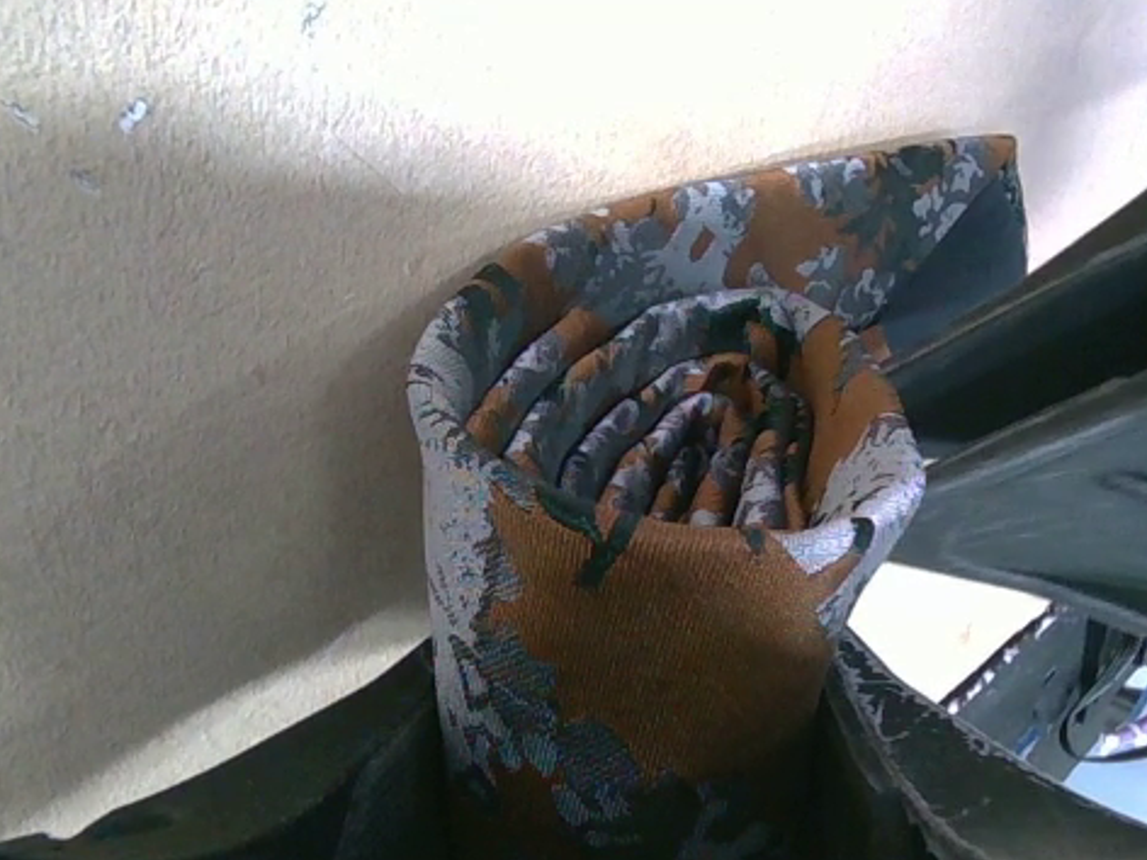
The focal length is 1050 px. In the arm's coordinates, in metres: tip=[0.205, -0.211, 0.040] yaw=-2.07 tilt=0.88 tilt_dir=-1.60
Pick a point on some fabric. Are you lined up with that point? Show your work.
Fabric: at (674, 462)
Going straight down, the gripper lands at: (507, 532)
Offset right in the picture ≈ 0.000 m
Offset up in the picture ≈ 0.027 m
Picture right, in the arm's axes = (cos(yaw), sin(yaw)) = (cos(-2.07), sin(-2.07)) = (-0.479, -0.878)
Picture up, in the arm's axes = (-sin(yaw), cos(yaw)) = (0.878, -0.479)
Move = offset right · picture right + offset up · picture up = 0.000 · (-0.479, -0.878) + 0.027 · (0.878, -0.479) = (0.024, -0.013) m
Goal = tip + move = (0.205, -0.211) + (0.024, -0.013) = (0.229, -0.224) m
Length of the move = √(0.024² + (-0.013)²) = 0.027 m
Lined up (within 0.02 m)? 0.027 ≥ 0.02, so no
